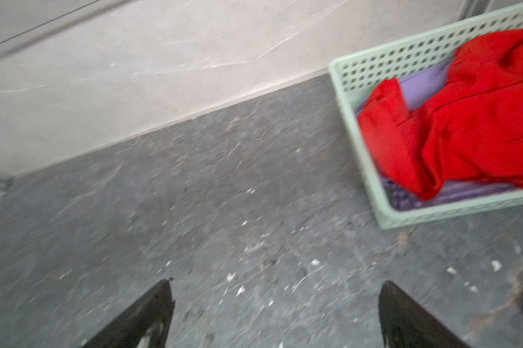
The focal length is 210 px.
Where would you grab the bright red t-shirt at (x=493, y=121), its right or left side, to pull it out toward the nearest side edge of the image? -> Right.
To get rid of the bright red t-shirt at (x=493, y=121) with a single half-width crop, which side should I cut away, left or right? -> Right.
